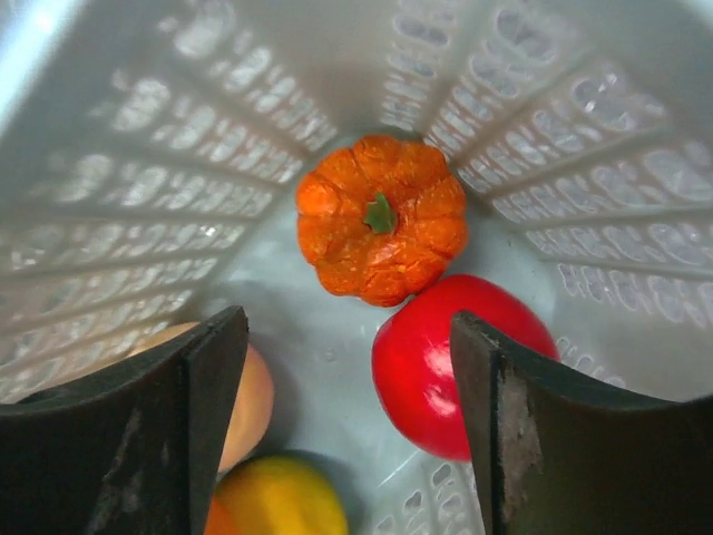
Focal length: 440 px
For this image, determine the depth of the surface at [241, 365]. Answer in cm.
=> 13.6 centimeters.
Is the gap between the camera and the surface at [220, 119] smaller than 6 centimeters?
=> Nope.
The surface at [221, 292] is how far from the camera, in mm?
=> 245 millimeters.
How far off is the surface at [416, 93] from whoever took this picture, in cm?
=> 16.1 centimeters.
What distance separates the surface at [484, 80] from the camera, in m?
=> 0.126 meters.
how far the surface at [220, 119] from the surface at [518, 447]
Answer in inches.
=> 4.9 inches.
